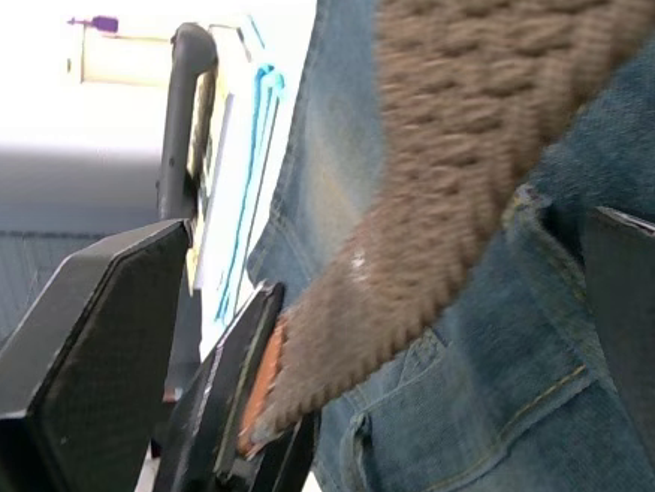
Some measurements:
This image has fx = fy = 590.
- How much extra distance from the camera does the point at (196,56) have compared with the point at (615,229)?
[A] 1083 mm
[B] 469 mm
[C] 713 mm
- [B] 469 mm
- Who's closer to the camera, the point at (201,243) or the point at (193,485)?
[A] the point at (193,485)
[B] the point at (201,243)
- [A] the point at (193,485)
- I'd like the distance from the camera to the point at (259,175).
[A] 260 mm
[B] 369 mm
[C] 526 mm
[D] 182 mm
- [C] 526 mm
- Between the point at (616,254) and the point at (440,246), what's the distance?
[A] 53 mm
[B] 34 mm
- [B] 34 mm
